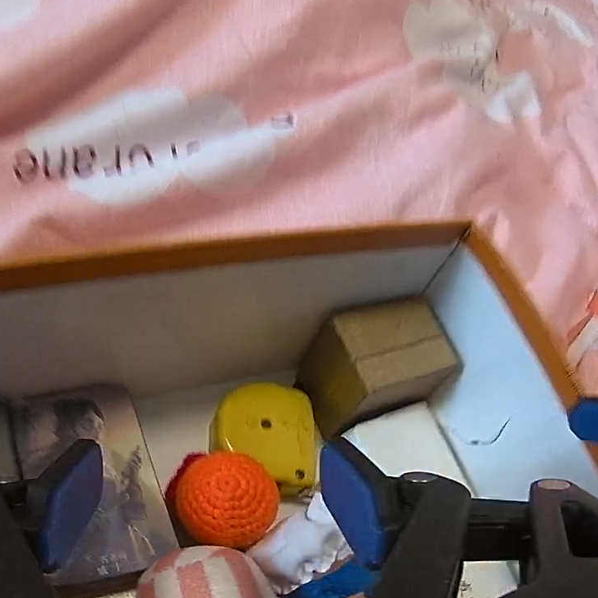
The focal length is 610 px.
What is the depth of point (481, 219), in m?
0.40
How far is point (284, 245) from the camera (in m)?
0.24
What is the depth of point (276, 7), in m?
0.40
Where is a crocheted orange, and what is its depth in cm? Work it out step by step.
Position in the image: (227, 500)
Edge pixels: (175, 492), (278, 506)
Size in the image = sqrt((278 - 175)^2 + (506 - 492)^2) = 104 px
Actual size ≈ 4.3 cm
Distance = focal length * actual size / size in the image = 610 * 4.3 / 104 = 25.2 cm
